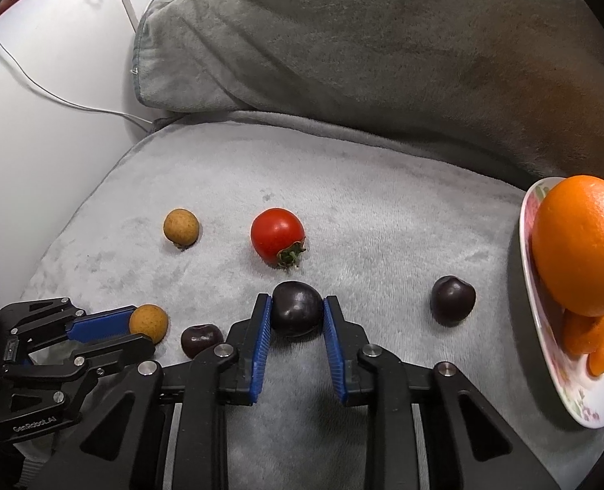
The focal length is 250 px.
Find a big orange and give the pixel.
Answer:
(578, 247)

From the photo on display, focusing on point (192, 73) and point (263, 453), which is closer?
point (263, 453)

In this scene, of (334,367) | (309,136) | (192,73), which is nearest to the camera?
(334,367)

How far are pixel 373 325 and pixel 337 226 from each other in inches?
2.65

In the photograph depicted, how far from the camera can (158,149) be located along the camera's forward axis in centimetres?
28.8

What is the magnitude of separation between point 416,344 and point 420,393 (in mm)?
48

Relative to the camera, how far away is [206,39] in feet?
0.64

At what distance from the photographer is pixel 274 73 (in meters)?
0.20

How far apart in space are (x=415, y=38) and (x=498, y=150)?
0.339ft

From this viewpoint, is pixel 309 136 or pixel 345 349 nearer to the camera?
pixel 345 349

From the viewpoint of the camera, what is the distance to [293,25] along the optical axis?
0.14 meters

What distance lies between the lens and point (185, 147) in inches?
10.66

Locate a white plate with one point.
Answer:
[537, 291]

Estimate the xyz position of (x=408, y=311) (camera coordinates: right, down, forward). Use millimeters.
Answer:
(56, 35, 121)

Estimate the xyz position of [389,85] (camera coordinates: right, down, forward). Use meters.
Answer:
(0.067, -0.119, 0.153)

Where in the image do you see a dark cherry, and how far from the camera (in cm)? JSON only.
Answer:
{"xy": [297, 314], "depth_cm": 11.3}

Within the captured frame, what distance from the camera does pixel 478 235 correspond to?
0.13m

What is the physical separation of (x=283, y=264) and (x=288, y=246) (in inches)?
0.54

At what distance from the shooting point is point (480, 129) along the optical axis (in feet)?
0.45

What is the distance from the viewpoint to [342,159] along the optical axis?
0.651ft
